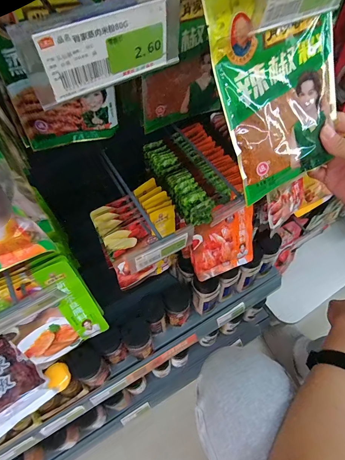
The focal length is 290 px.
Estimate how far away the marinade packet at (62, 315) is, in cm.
42.8
